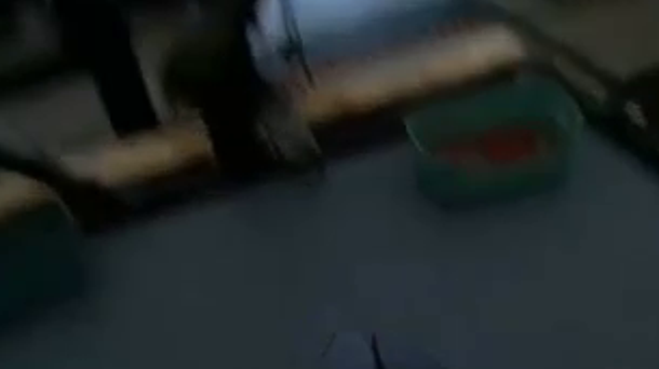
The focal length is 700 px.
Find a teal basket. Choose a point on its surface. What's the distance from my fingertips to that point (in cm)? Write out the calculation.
Where the fingertips would meet: pixel (377, 361), depth ≈ 10.9 cm
Teal basket: pixel (530, 104), depth ≈ 72.7 cm
Ahead = object depth − fingertip depth = 72.7 − 10.9 = 61.8 cm
Right of the fingertips ≈ 21.9 cm
Down from the fingertips ≈ -16.2 cm
Distance = √(ahead² + right² + down²) = √(61.8² + 21.9² + (-16.2)²) = 67.5 cm
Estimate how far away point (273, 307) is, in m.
0.608
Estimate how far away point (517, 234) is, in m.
0.628
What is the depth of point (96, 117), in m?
1.048
